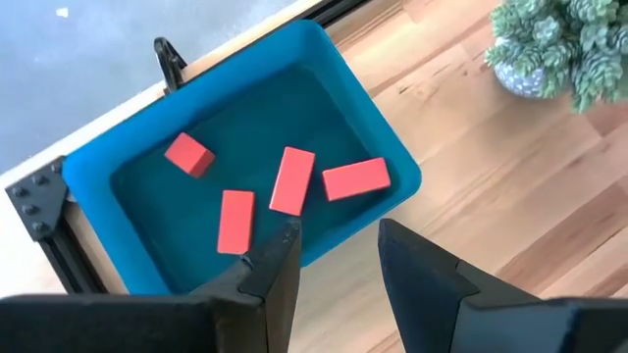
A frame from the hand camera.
The vertical direction in the picture that takes the blue bin at [280, 98] to the orange bar at [290, 182] is down.
From the orange-red bar at [354, 179], the jaws are off to the left as seen in the photo.
For the blue bin at [280, 98] to line up with the gripper, a person would need to move it in this view to the right.
